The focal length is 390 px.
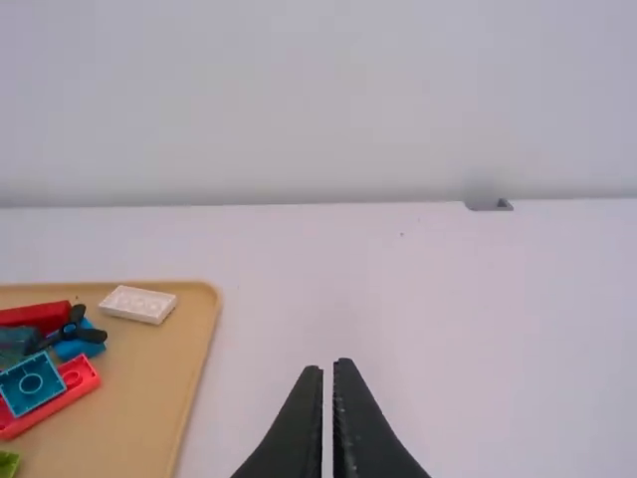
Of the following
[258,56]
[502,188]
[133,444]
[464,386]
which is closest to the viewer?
[133,444]

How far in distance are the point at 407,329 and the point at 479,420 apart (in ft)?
0.324

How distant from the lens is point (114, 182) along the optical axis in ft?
1.865

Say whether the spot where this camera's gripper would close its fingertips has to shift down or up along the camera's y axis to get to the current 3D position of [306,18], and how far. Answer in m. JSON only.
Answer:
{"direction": "up", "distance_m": 0.306}

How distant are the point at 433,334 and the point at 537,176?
1.233ft

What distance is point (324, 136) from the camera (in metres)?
0.546

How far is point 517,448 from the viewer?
26.6 cm

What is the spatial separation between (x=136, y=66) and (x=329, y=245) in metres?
0.332

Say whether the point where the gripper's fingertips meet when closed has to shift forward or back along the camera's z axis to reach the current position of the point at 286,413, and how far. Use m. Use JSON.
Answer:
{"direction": "back", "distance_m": 0.028}

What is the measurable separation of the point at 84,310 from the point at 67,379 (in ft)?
0.214

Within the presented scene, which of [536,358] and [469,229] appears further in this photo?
[469,229]

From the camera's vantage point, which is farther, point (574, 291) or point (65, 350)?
point (574, 291)

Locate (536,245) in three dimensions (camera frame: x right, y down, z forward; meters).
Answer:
(0.258, 0.003, 0.475)

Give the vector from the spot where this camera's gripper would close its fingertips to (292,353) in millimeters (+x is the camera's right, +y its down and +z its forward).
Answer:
(-31, 61, 241)

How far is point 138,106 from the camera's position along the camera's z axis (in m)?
0.512

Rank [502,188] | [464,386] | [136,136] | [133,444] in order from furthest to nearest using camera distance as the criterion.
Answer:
1. [502,188]
2. [136,136]
3. [464,386]
4. [133,444]

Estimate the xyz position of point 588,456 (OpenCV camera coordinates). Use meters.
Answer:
(0.177, 0.145, 0.261)

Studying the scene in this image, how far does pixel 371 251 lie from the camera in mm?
463

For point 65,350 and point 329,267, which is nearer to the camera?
point 65,350

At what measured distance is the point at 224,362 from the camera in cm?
32.6

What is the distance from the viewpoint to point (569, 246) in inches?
18.61

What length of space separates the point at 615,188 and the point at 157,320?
679 millimetres

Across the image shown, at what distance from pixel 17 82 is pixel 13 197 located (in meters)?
0.178

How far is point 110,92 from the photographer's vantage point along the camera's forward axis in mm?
501

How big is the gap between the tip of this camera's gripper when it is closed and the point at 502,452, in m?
0.234

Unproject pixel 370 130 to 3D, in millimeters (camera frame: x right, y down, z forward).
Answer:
(61, -157, 544)

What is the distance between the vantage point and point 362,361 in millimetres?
327
